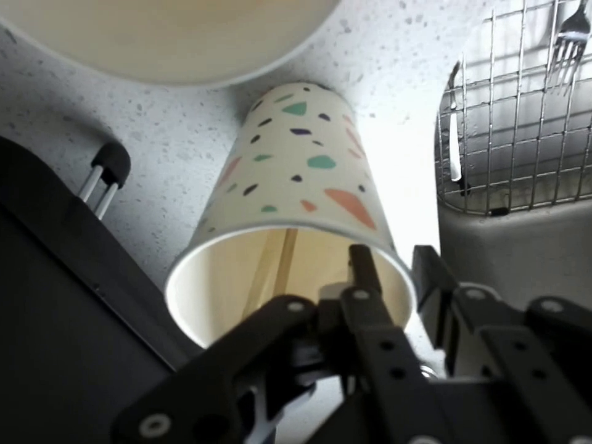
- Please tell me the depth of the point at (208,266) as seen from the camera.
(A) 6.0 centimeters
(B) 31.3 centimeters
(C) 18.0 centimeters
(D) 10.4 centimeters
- C
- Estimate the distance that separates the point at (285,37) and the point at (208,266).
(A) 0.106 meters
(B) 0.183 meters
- A
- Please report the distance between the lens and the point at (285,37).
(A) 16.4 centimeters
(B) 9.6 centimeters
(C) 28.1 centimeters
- B
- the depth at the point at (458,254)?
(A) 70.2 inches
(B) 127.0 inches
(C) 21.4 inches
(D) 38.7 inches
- C
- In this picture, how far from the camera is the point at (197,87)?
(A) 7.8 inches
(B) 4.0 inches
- B
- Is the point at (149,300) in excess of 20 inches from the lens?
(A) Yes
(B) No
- B
